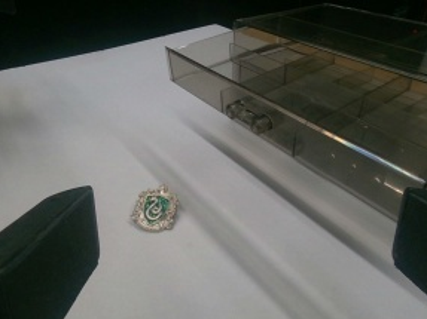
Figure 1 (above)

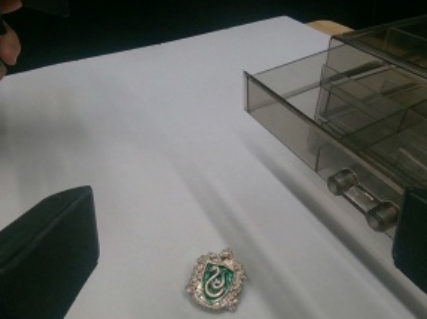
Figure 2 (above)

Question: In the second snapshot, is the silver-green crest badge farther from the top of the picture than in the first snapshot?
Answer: yes

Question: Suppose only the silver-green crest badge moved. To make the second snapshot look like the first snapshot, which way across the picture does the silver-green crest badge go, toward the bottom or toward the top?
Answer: toward the top

